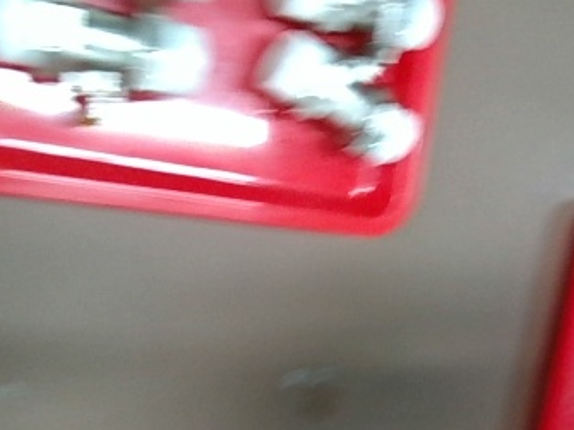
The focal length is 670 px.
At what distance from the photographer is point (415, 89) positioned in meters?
0.479

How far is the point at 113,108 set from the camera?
41.2 cm

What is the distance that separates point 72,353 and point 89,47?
0.595ft

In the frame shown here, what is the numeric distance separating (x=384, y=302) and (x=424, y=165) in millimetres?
114

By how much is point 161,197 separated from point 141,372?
11.8 cm

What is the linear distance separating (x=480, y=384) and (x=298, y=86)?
332 millimetres

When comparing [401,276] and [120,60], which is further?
[401,276]

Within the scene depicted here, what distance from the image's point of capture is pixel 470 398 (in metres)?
0.583

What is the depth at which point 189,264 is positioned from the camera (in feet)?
1.468

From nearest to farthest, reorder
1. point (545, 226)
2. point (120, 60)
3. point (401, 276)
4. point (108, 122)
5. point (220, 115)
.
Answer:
point (120, 60) → point (108, 122) → point (220, 115) → point (401, 276) → point (545, 226)

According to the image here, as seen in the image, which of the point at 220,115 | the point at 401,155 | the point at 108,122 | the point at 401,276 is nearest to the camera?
the point at 108,122

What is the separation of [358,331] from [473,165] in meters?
0.170

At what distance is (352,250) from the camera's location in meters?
0.504

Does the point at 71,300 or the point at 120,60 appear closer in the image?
the point at 120,60

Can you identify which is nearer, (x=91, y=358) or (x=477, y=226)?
(x=91, y=358)

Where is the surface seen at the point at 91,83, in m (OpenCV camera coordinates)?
(-0.102, -0.069, 0.377)

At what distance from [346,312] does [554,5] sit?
1.055ft

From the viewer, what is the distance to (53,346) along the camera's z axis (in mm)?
415

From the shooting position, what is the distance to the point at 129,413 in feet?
1.447

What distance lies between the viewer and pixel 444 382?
0.565m

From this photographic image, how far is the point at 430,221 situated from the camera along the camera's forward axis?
21.06 inches

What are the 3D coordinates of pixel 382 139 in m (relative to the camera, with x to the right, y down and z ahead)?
(0.066, -0.051, 0.455)

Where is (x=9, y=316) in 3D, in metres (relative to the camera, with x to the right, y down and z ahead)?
(-0.159, 0.060, 0.403)
